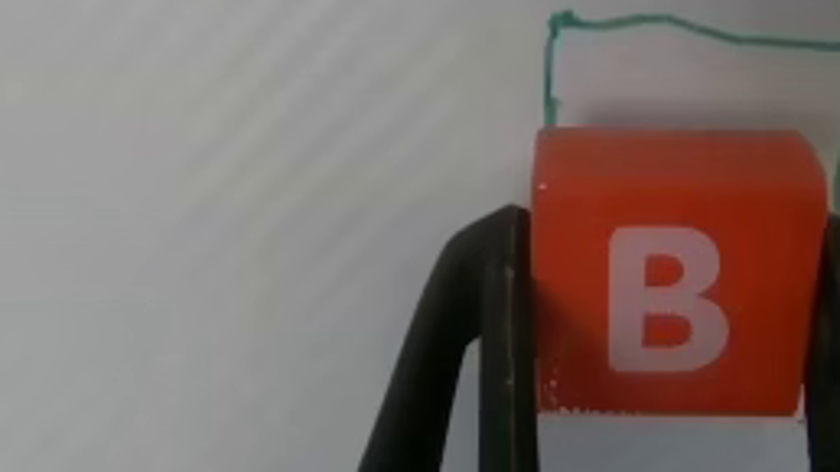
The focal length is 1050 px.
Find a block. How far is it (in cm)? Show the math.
Position in the image: (678, 213)
Opposite edges: (531, 269), (814, 274)
Span in the image = sqrt((814 - 531)^2 + (274 - 269)^2) = 283 px
Actual span: about 3.0 cm
Distance from the camera = focal length * actual span / span in the image = 1050 * 3.0 / 283 = 11.1 cm
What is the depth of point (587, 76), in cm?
13.0
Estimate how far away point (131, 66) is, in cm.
13.0
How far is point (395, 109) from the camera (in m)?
0.13
